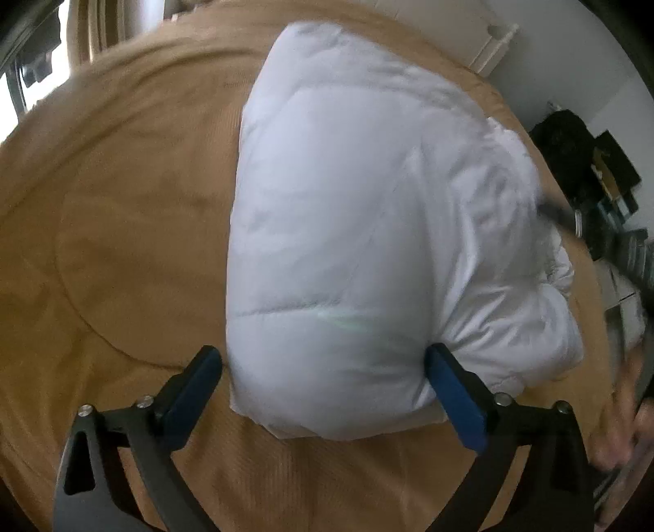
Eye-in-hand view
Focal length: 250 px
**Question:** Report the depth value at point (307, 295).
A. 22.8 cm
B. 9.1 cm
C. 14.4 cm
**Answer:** B.

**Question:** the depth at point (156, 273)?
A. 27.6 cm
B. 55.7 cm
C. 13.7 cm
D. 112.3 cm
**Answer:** C.

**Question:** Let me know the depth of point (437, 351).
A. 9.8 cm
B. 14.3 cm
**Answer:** A.

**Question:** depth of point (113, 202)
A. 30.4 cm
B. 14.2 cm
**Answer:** B.

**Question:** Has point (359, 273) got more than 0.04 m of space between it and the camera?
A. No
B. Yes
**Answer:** B.

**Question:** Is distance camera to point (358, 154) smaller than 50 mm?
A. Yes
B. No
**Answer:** B.

